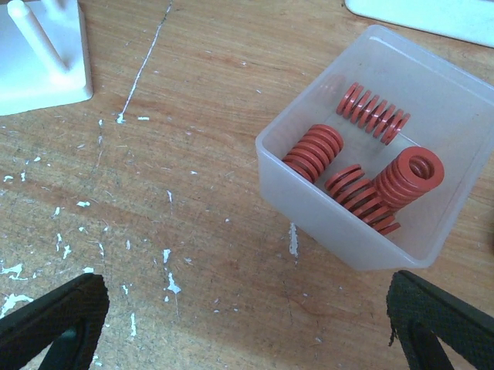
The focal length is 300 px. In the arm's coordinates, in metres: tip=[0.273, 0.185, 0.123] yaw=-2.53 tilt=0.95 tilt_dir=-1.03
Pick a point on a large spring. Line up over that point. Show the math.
Large spring: at (373, 116)
Going straight down, the gripper lands at: (234, 312)
Error right in the picture ≈ 0.107 m
Error up in the picture ≈ 0.144 m
Picture right, in the arm's axes = (cos(yaw), sin(yaw)) = (cos(-2.53), sin(-2.53)) = (-0.819, -0.574)
Picture up, in the arm's axes = (-sin(yaw), cos(yaw)) = (0.574, -0.819)
Move = error right × picture right + error up × picture up = 0.107 × (-0.819, -0.574) + 0.144 × (0.574, -0.819) = (-0.005, -0.179) m
Target = tip + move = (0.273, 0.185) + (-0.005, -0.179) = (0.268, 0.006) m
Length of the move = √((-0.005)² + (-0.179)²) = 0.179 m
Already lined up (within 0.02 m)? 0.179 ≥ 0.02, so no
